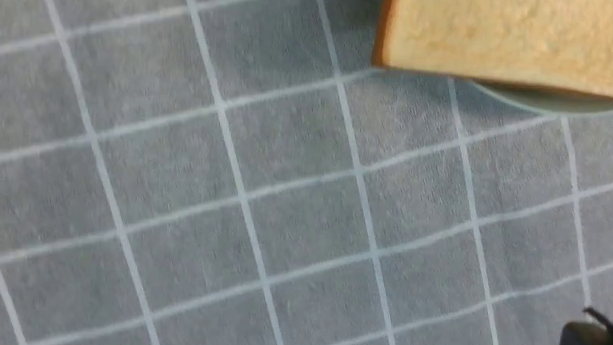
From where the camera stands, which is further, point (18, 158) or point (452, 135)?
point (452, 135)

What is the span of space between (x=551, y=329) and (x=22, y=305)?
0.776 feet

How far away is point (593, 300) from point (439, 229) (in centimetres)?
9.3

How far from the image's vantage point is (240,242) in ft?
0.964

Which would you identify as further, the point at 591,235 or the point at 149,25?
the point at 591,235

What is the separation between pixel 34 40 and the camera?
259 mm

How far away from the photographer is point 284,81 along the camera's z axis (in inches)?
11.21

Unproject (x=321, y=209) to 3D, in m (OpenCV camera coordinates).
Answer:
(0.006, 0.015, 0.300)

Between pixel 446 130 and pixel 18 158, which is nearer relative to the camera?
pixel 18 158

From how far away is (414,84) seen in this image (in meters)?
0.299

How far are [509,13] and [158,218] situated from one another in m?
0.153

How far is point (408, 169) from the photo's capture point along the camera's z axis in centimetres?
30.6

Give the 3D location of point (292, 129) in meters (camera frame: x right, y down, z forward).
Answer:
(-0.006, -0.017, 0.290)

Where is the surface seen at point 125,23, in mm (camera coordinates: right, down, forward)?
(-66, -54, 266)

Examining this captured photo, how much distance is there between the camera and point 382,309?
31.7 cm

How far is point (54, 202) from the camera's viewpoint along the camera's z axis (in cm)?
27.2

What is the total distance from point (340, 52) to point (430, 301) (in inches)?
4.69

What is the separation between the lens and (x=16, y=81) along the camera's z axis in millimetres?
261

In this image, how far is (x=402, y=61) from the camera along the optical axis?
0.254 meters

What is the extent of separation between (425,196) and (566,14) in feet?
0.304

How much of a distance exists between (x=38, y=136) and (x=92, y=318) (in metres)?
0.074
